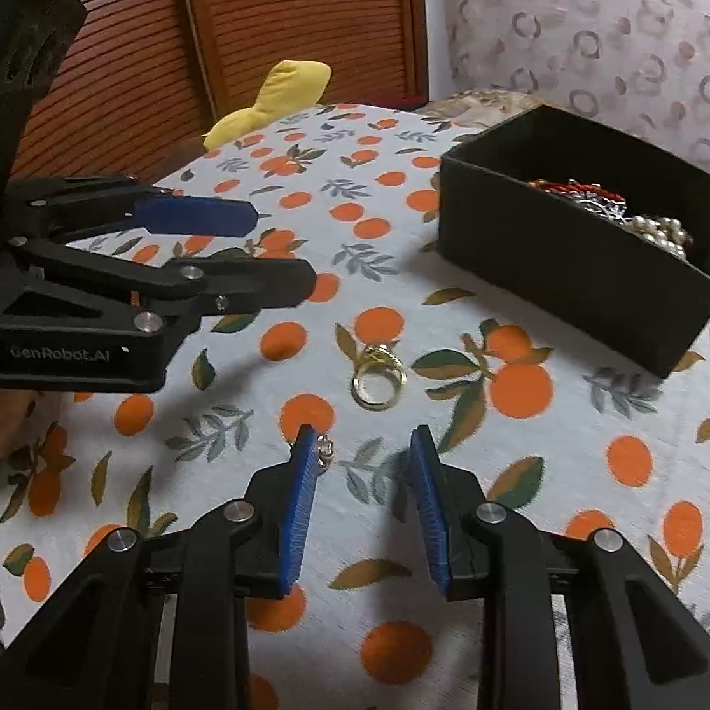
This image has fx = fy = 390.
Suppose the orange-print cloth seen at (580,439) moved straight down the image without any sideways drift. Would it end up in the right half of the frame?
yes
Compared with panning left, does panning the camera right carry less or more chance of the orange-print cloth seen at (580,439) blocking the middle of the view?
more
